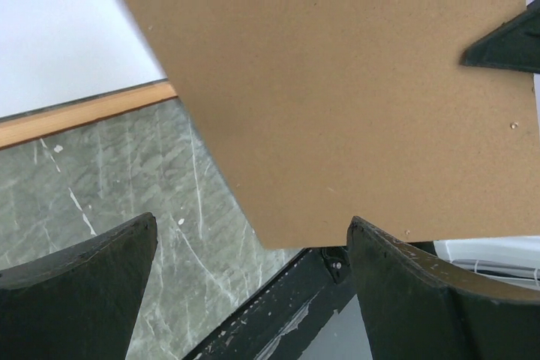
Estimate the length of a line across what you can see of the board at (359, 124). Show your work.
True size ≈ 31.8 cm
Endpoints: (195, 124), (538, 124)
Size in the image = 538 − 195 = 343 px
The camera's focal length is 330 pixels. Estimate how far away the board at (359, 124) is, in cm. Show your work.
Distance = focal length × true size / size in the image = 330 × 31.8 / 343 = 30.6 cm
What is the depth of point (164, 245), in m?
0.354
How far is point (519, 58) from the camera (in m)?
0.212
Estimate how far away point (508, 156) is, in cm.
24.9
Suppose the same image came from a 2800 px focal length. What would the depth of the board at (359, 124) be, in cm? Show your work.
Distance = focal length × true size / size in the image = 2800 × 31.8 / 343 = 259.6 cm
